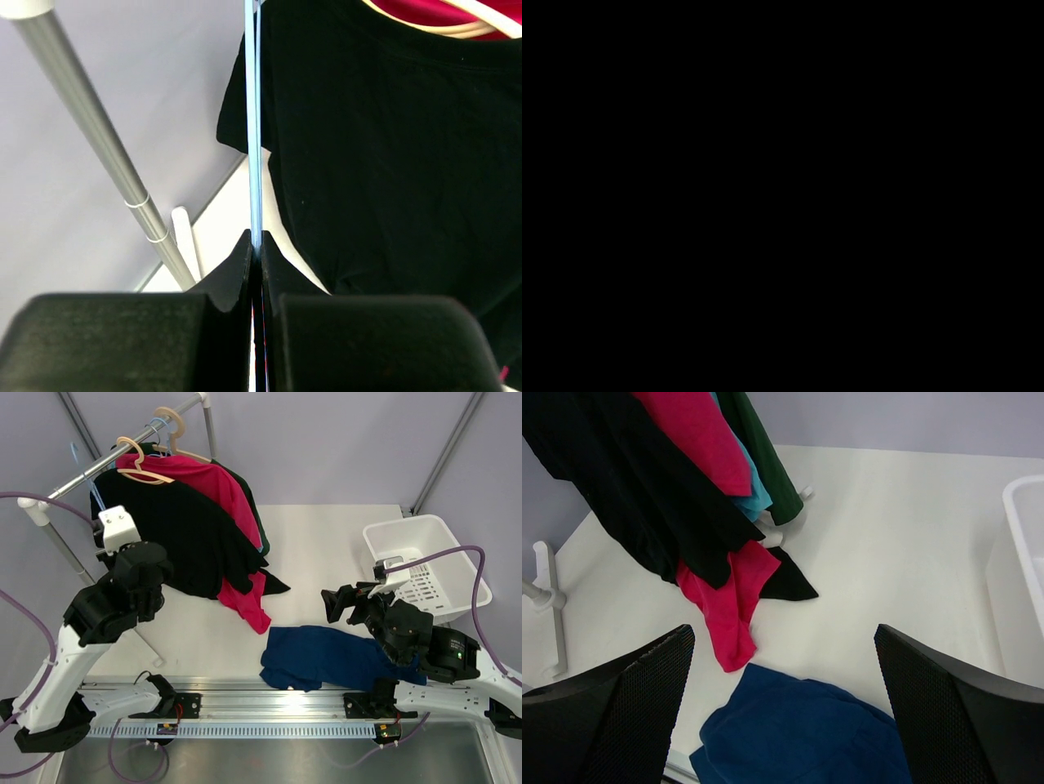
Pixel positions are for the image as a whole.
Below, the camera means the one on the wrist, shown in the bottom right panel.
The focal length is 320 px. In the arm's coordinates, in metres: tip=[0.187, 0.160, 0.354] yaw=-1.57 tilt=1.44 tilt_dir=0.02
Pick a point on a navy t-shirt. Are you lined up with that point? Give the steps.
Navy t-shirt: pixel (799, 727)
Where the gripper would land if it went straight down: (834, 733)
Error right in the image ≈ -0.044 m
Error up in the image ≈ 0.008 m
Image right, in the arm's axes = (cos(yaw), sin(yaw)) = (cos(-1.57), sin(-1.57)) = (0.001, -1.000)
Image up, in the arm's axes = (-sin(yaw), cos(yaw)) = (1.000, 0.001)
Move = error right × image right + error up × image up = -0.044 × (0.001, -1.000) + 0.008 × (1.000, 0.001) = (0.008, 0.044) m
New position = tip + move = (0.187, 0.160) + (0.008, 0.044) = (0.195, 0.204) m
Distance to move = √(0.008² + 0.044²) = 0.045 m
Lined up (within 0.02 m)? 0.045 ≥ 0.02, so no
